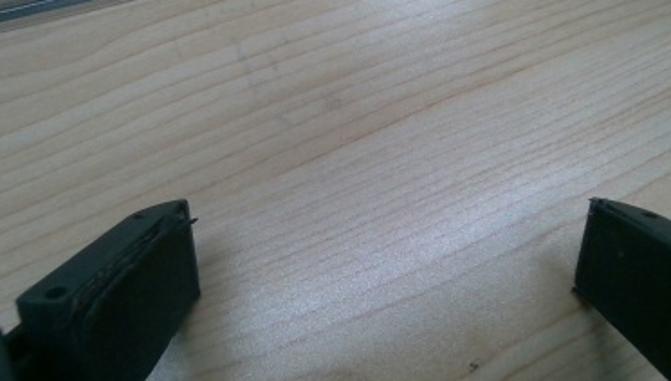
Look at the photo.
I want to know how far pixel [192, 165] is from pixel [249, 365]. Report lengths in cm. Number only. 5.7
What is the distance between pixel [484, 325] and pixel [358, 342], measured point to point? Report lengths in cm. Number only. 3.0
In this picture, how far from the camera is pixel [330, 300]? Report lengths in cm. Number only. 9.5
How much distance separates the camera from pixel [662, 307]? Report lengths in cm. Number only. 6.6
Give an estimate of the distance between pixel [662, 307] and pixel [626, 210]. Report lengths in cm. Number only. 1.9
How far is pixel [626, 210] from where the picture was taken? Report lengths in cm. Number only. 7.4
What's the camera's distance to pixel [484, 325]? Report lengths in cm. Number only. 9.1
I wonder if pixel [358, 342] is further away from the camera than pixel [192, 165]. No
